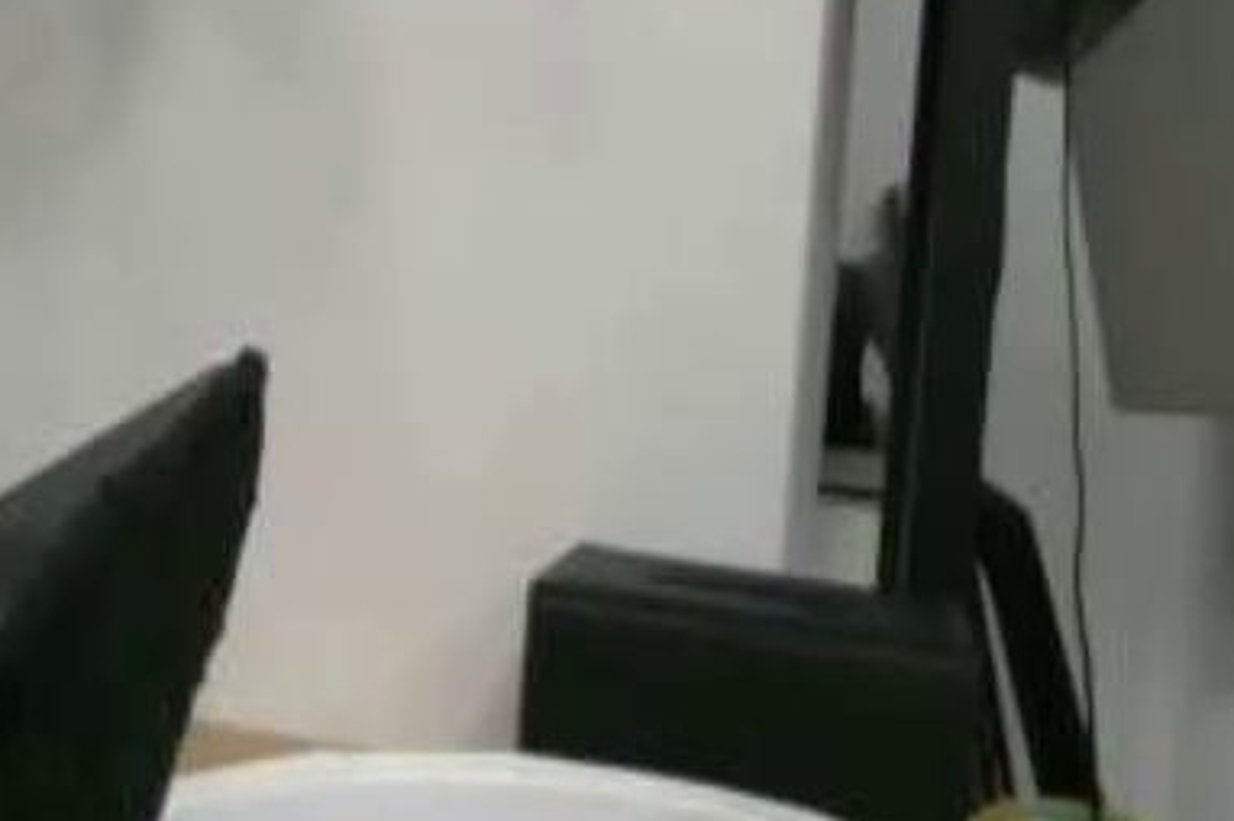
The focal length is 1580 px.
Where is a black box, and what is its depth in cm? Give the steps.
Location: (818, 696)
Opposite edges: (527, 619), (979, 743)
Apparent size = sqrt((979 - 527)**2 + (743 - 619)**2) = 469 px
Physical size ~ 19.9 cm
Distance from the camera = focal length * physical size / apparent size = 1580 * 19.9 / 469 = 67.0 cm
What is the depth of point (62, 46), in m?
0.833
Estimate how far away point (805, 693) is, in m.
0.681
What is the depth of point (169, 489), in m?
0.108
